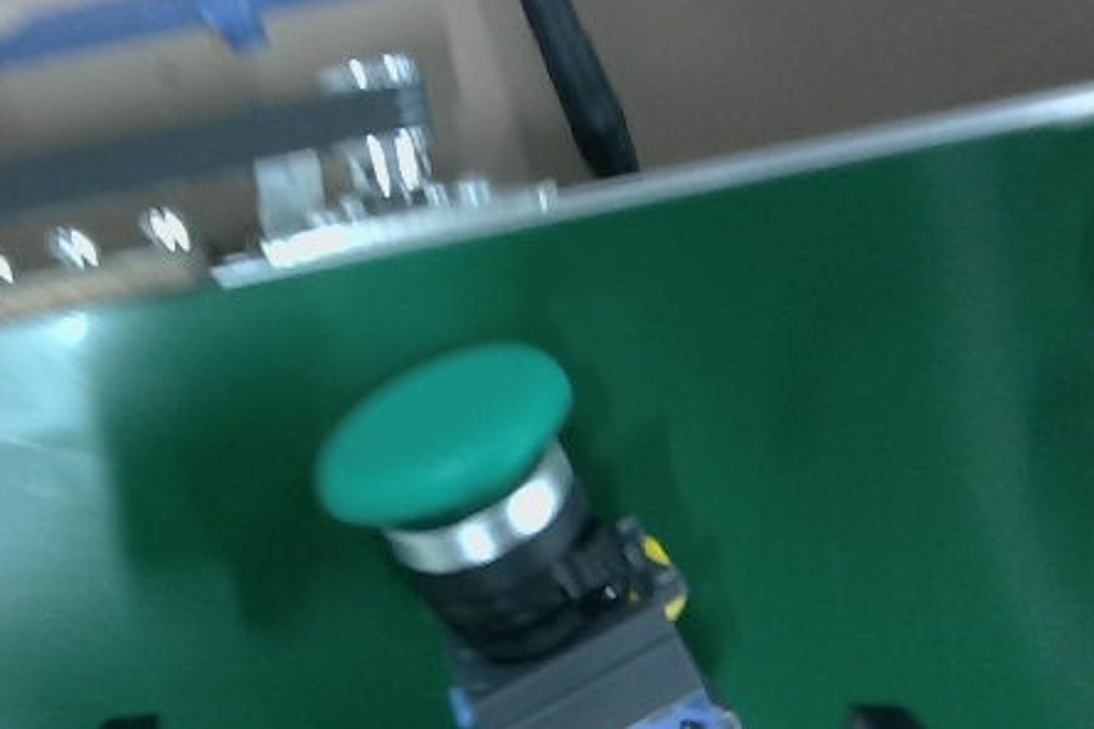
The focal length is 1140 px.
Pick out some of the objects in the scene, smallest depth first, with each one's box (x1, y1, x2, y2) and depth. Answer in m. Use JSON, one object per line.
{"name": "green push button switch", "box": [315, 342, 572, 527], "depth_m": 0.174}
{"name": "black plastic part", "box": [411, 490, 648, 663], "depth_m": 0.178}

